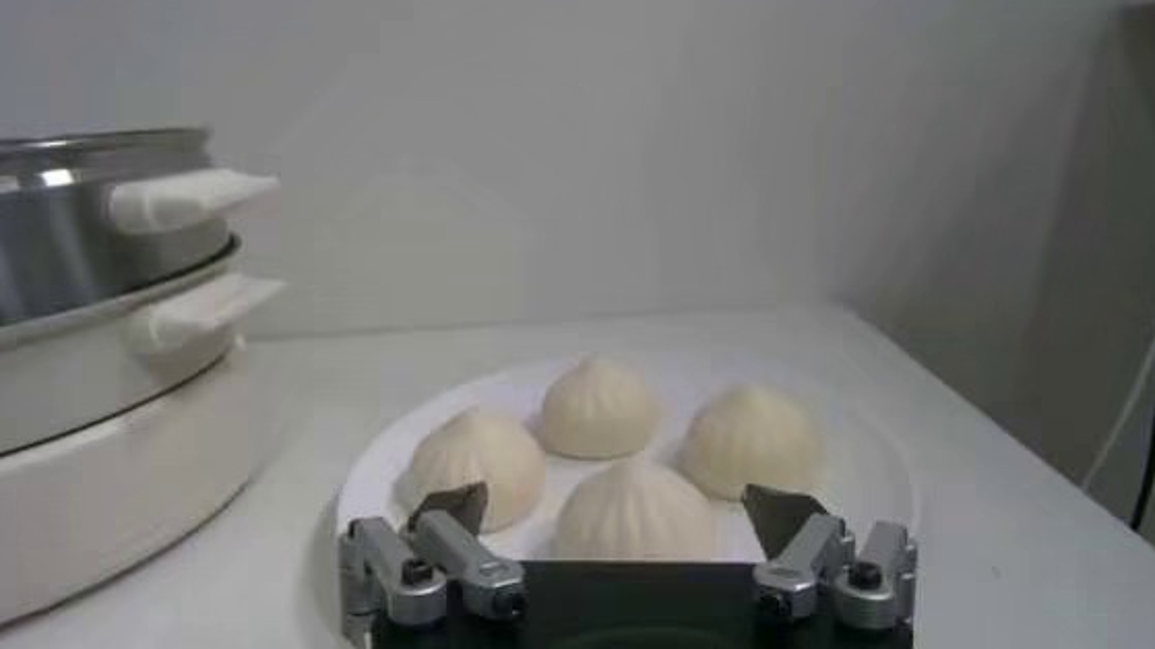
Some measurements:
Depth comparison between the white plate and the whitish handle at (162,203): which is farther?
the white plate

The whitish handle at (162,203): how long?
9.3 centimeters

